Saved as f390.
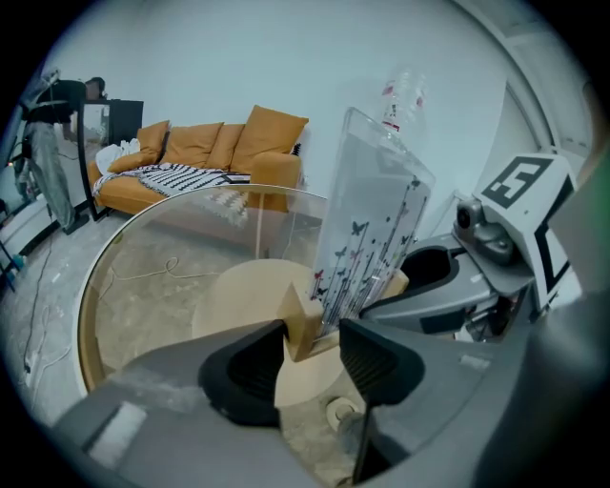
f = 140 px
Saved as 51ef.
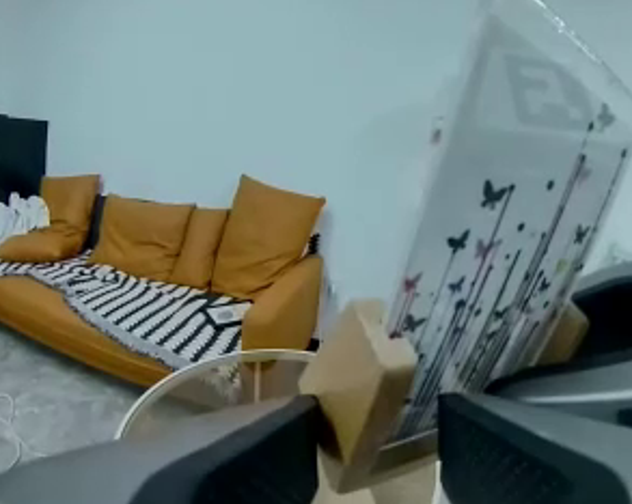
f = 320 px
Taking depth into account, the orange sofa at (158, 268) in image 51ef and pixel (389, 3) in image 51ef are 55.5 inches apart.
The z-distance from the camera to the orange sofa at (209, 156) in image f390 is 27.9 inches.
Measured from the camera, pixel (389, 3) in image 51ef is 41.7 inches away.
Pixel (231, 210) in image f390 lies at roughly 17.6 inches from the camera.
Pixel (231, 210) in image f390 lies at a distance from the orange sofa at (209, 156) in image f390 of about 24.3 inches.
